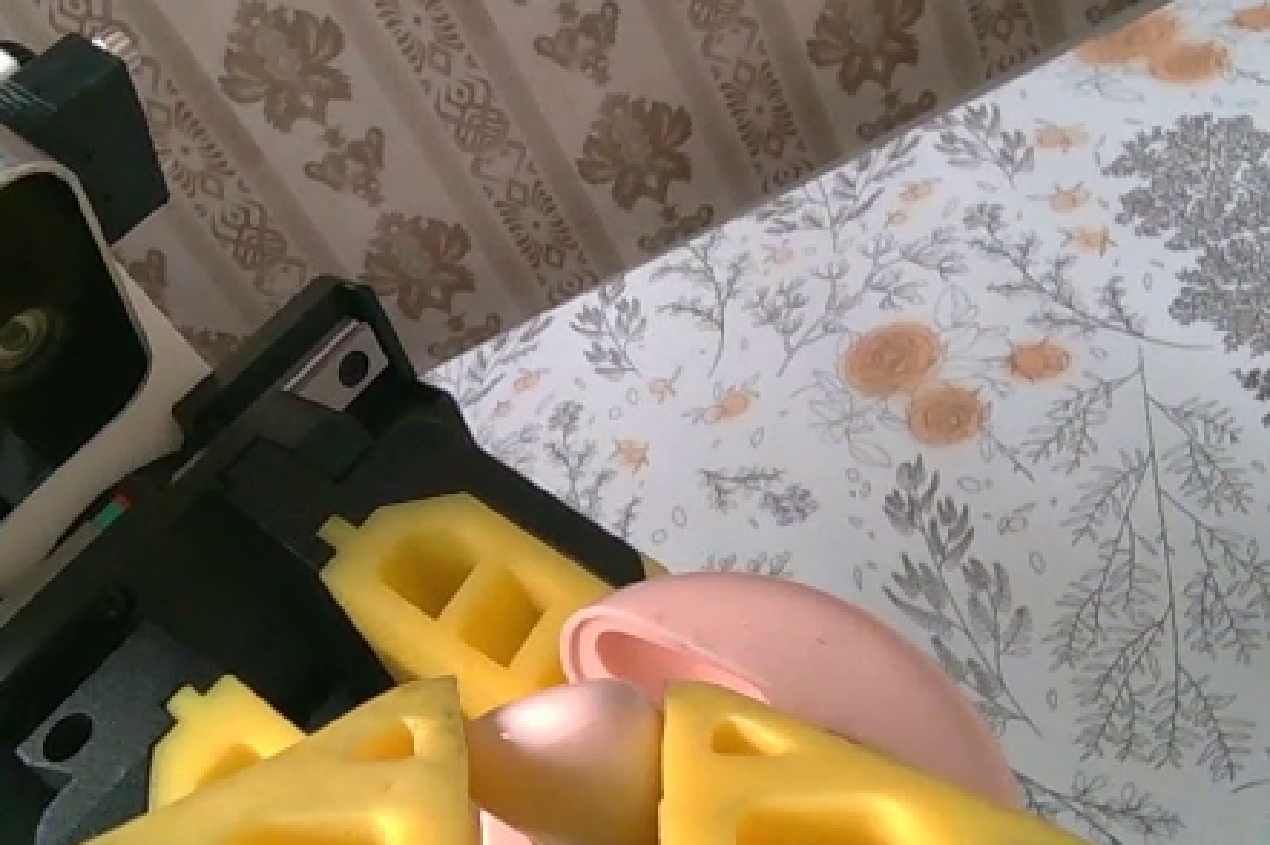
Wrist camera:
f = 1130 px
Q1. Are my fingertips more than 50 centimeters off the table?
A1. no

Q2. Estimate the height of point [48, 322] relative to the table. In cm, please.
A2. It's 27.3 centimeters up.

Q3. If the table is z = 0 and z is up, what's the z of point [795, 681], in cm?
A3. Its height is 22.4 centimeters.

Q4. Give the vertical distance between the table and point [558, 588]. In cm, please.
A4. Its height is 21.7 centimeters.

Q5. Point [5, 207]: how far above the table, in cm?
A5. Its height is 28.7 centimeters.

